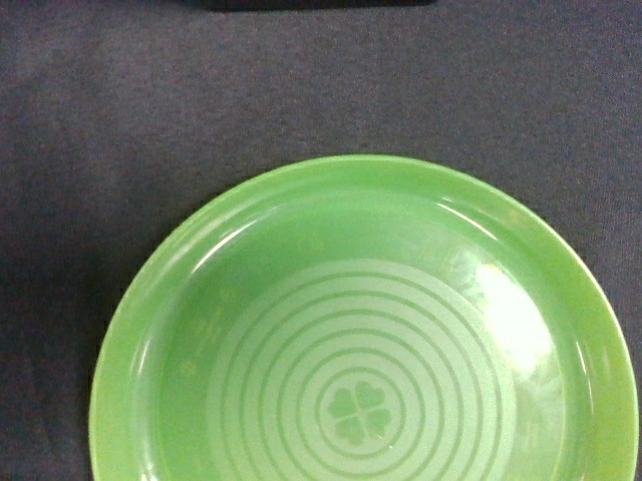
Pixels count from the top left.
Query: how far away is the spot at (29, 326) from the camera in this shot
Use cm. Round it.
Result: 23 centimetres
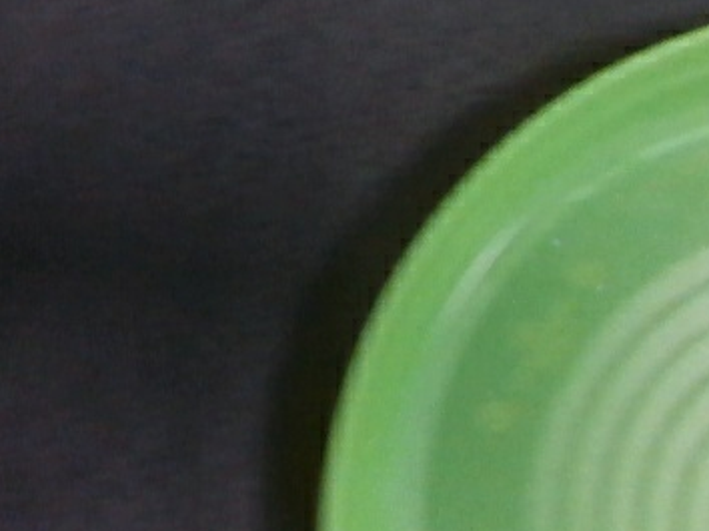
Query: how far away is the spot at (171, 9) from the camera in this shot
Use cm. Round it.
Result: 22 centimetres
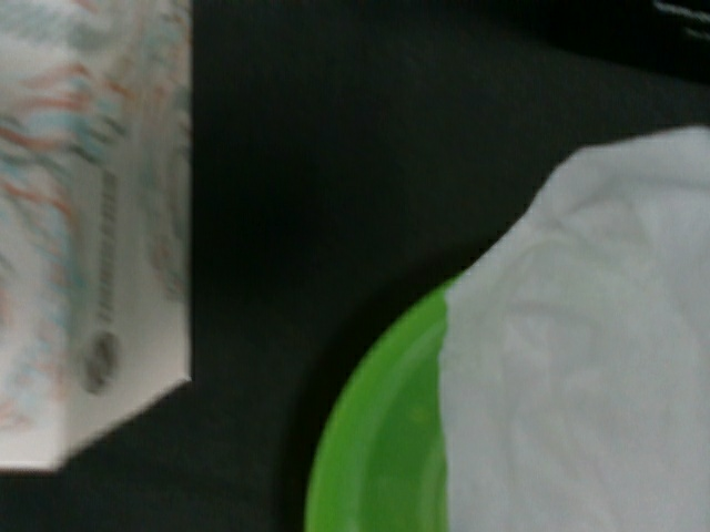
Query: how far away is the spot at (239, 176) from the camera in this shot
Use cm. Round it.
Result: 23 centimetres
